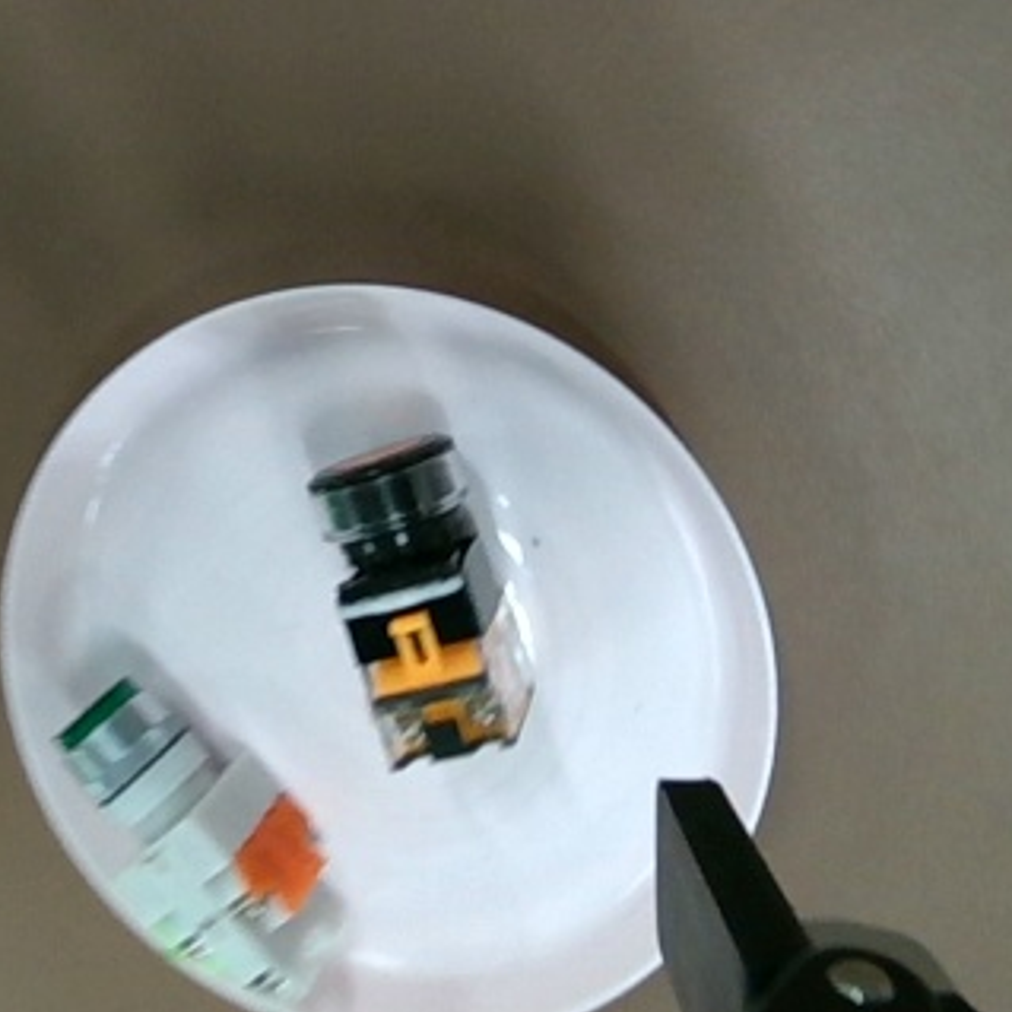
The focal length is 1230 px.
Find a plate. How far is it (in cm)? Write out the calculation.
Pixel: (626, 512)
Edges: (169, 963), (594, 366)
Apparent span = √((594 - 169)² + (963 - 366)²) = 733 px
Physical span ≈ 17.2 cm
Depth = focal length · physical span / apparent span = 1230 · 17.2 / 733 = 28.9 cm
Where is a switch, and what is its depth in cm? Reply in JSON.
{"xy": [182, 829], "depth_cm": 28.1}
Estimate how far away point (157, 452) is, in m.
0.298
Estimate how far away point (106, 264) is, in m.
0.305
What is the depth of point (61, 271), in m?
0.308
